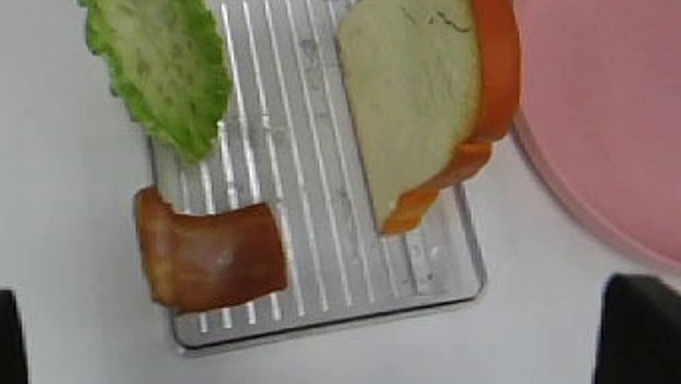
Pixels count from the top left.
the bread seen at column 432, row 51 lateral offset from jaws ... Right: 5.5 centimeters.
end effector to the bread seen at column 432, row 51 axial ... 27.3 centimeters.
